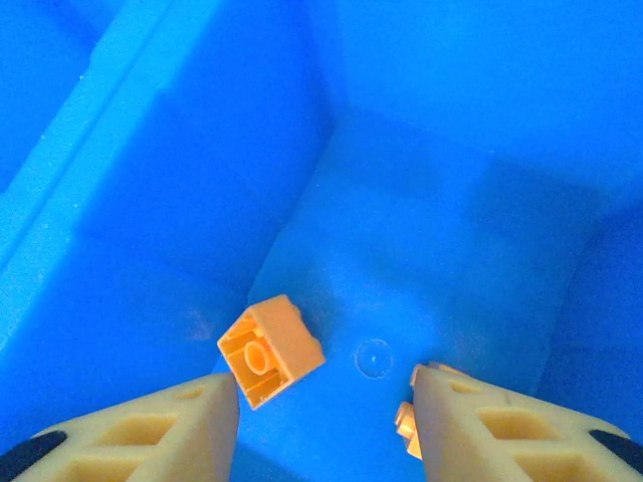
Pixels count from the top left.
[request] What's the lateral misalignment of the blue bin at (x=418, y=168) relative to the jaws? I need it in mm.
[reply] Right 45 mm
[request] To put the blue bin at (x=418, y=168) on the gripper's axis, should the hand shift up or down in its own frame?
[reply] Up
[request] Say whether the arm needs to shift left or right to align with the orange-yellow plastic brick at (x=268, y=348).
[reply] Left
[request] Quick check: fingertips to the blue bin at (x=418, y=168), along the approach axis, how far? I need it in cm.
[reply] Approx. 11.4 cm
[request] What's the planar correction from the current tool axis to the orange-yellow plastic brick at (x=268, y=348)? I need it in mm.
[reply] Left 21 mm; down 28 mm
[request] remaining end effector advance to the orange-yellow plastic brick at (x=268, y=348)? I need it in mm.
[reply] Approx. 47 mm
